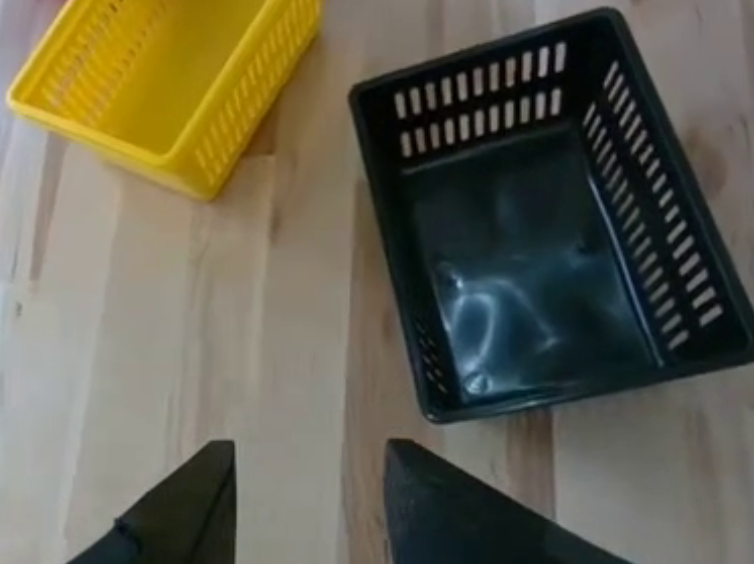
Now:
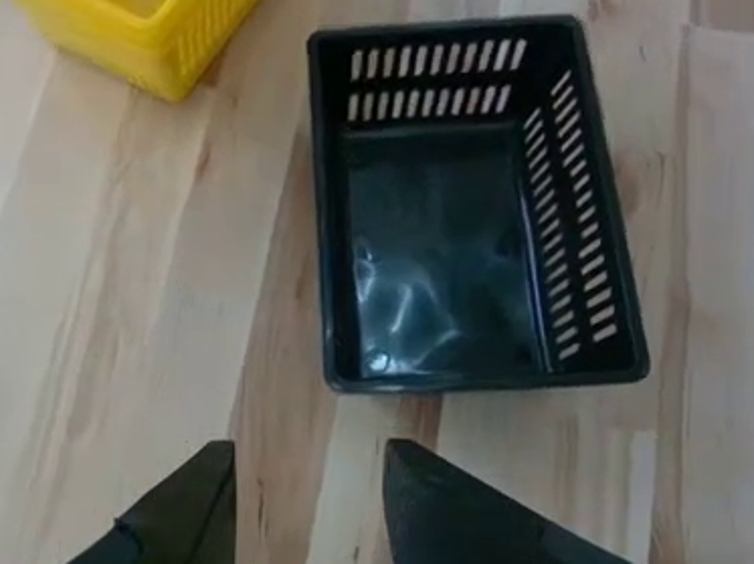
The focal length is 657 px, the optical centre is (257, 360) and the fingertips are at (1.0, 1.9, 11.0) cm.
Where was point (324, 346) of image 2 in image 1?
[415, 380]
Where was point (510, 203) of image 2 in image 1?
[584, 201]
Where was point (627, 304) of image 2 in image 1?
[727, 282]
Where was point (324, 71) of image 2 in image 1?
[369, 120]
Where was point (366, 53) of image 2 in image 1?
[407, 93]
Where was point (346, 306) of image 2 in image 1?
[436, 335]
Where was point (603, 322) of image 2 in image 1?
[706, 304]
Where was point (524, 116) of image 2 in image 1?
[581, 114]
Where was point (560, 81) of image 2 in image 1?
[610, 73]
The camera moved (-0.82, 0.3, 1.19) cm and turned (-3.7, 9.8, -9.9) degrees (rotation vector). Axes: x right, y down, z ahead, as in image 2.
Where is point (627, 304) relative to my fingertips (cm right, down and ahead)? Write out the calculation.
In image 1: (727, 282)
Lens distortion: small
Corrected for the turn = (727, 282) rotated by (3.7, -9.8, 9.9) degrees = (586, 314)
Disparity in x = 586 - 627 = -41 px
Pixels from centre = 586 - 257 = 329 px
Depth = (focal length × move right - pixels from centre × move ahead) / disparity = (657 × (-0.82) - 329 × 1.19) / (-41) = (-538.74 - 391.51) / (-41) = -930.25 / (-41) = 22.7 cm
Right of the camera = (x - centre x) × depth / focal length = (627 - 257) × 22.7 / 657 = 12.8 cm
Down from the camera = (y - centre y) × depth / focal length = (304 - 360) × 22.7 / 657 = -1.9 cm
Offset = (right, down, depth) - fingertips = (12.8, -1.9, 22.7) - (1.0, 1.9, 11.0) = (11.8, -3.8, 11.7) cm
If I closed now, would that point be between the fingertips? no
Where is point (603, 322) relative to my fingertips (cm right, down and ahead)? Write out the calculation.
In image 1: (706, 304)
Lens distortion: small
Corrected for the turn = (706, 304) rotated by (3.7, -9.8, 9.9) degrees = (565, 331)
Disparity in x = 565 - 603 = -38 px
Pixels from centre = 565 - 257 = 308 px
Depth = (focal length × move right - pixels from centre × move ahead) / disparity = (657 × (-0.82) - 308 × 1.19) / (-38) = (-538.74 - 366.52) / (-38) = -905.26 / (-38) = 23.8 cm
Right of the camera = (x - centre x) × depth / focal length = (603 - 257) × 23.8 / 657 = 12.5 cm
Down from the camera = (y - centre y) × depth / focal length = (322 - 360) × 23.8 / 657 = -1.4 cm
Offset = (right, down, depth) - fingertips = (12.5, -1.4, 23.8) - (1.0, 1.9, 11.0) = (11.5, -3.3, 12.8) cm
If I closed now, would that point be between the fingertips? no
